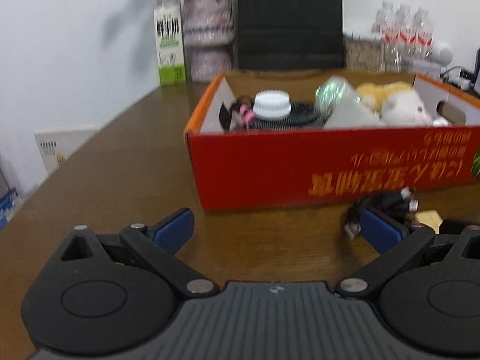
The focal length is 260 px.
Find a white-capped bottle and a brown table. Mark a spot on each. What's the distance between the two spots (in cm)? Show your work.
White-capped bottle: at (271, 103), depth: about 27.8 cm
Brown table: at (115, 163), depth: about 28.7 cm
Gap across the image: about 21.1 cm
Depth gap = 28.7 - 27.8 = 0.9 cm
Straight-line distance = sqrt(gap across the image^2 + depth gap^2) = sqrt(21.1^2 + 0.9^2) = 21.1 cm
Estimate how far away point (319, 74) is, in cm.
39.6
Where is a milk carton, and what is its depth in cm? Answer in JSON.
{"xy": [170, 42], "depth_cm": 61.4}
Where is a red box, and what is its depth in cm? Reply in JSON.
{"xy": [336, 163], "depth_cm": 19.3}
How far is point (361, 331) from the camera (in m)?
0.04
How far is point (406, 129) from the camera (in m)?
0.18
